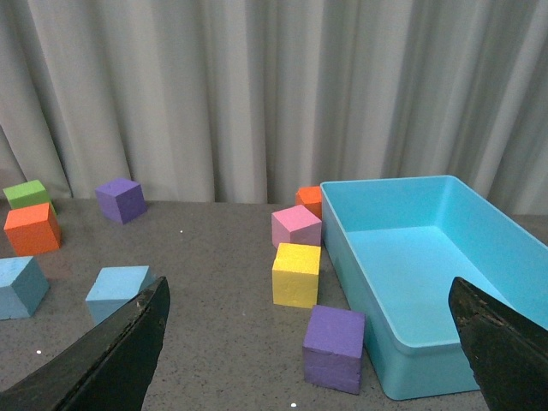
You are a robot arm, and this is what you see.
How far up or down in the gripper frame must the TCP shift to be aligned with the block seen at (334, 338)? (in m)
The up/down move of the end effector in its own frame that lines it up with the block seen at (334, 338) is 0.217 meters down.
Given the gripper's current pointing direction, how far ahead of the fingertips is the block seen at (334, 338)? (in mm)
The block seen at (334, 338) is 158 millimeters ahead.
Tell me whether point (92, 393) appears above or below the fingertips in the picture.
In the picture, point (92, 393) is below the fingertips.
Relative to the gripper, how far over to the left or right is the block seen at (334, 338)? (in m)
Roughly 0.052 meters to the right for the block seen at (334, 338).
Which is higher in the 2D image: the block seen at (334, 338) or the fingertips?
In the 2D image, the fingertips appear higher than the block seen at (334, 338).
